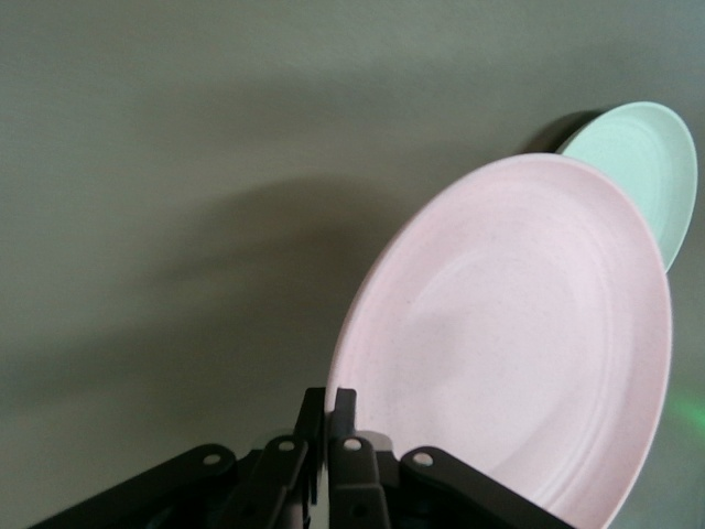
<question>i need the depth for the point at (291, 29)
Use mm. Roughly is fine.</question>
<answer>229 millimetres</answer>
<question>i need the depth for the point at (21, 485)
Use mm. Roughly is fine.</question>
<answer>253 millimetres</answer>
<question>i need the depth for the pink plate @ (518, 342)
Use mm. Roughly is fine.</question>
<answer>204 millimetres</answer>
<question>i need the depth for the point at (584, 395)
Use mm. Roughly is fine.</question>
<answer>219 millimetres</answer>
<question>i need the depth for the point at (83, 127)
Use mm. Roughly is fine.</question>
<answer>207 millimetres</answer>
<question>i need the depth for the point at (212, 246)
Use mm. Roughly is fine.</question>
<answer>251 millimetres</answer>
